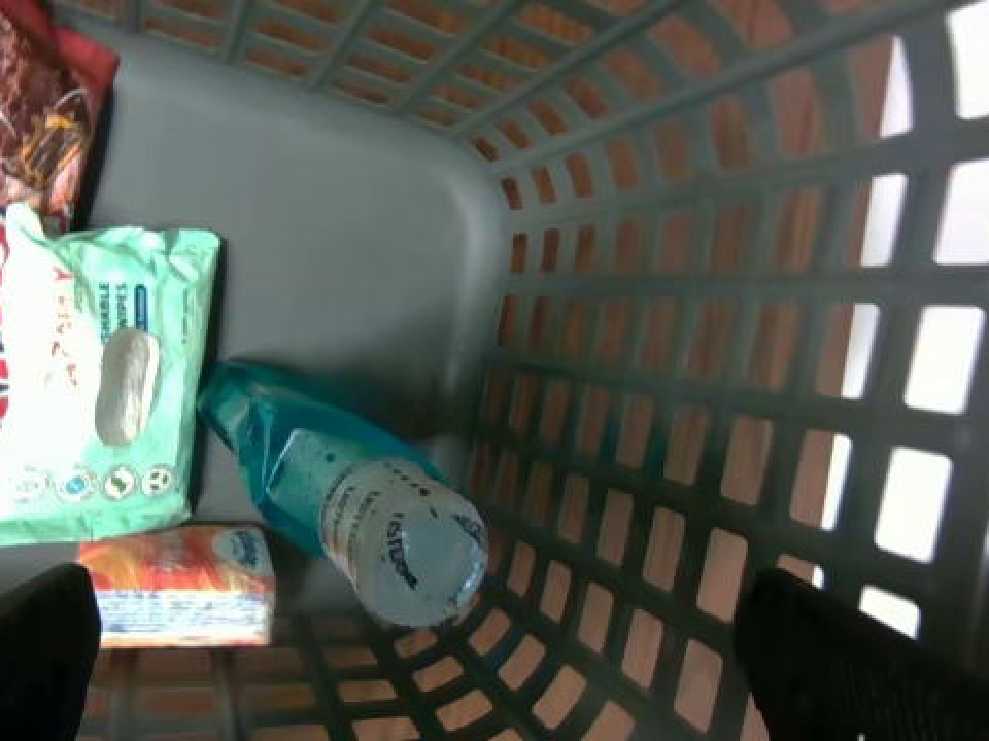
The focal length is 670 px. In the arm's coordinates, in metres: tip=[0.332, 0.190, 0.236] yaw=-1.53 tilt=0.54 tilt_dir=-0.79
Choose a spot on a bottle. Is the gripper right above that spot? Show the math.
Bottle: pixel (353, 495)
Going straight down, the gripper lands at: (243, 434)
Gap right in the image ~ 0.014 m
Gap up in the image ~ -0.003 m
Image right, in the arm's axes = (cos(yaw), sin(yaw)) = (cos(-1.53), sin(-1.53)) = (0.041, -0.999)
Image up, in the arm's axes = (-sin(yaw), cos(yaw)) = (0.999, 0.041)
Move = gap right * image right + gap up * image up = 0.014 * (0.041, -0.999) + (-0.003) * (0.999, 0.041) = (-0.002, -0.014) m
New position = tip + move = (0.332, 0.190) + (-0.002, -0.014) = (0.330, 0.176) m
Distance to move = sqrt((-0.002)**2 + (-0.014)**2) = 0.014 m
Lined up (within 0.02 m)? 0.014 < 0.02, so yes
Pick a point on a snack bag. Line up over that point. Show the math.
Snack bag: pixel (110, 287)
Going straight down, the gripper lands at: (243, 434)
Gap right in the image ~ -0.039 m
Gap up in the image ~ 0.048 m
Image right, in the arm's axes = (cos(yaw), sin(yaw)) = (cos(-1.53), sin(-1.53)) = (0.041, -0.999)
Image up, in the arm's axes = (-sin(yaw), cos(yaw)) = (0.999, 0.041)
Move = gap right * image right + gap up * image up = -0.039 * (0.041, -0.999) + 0.048 * (0.999, 0.041) = (0.046, 0.041) m
New position = tip + move = (0.332, 0.190) + (0.046, 0.041) = (0.378, 0.231) m
Distance to move = sqrt(0.046**2 + 0.041**2) = 0.062 m
Already lined up (within 0.02 m)? 0.062 >= 0.02, so no
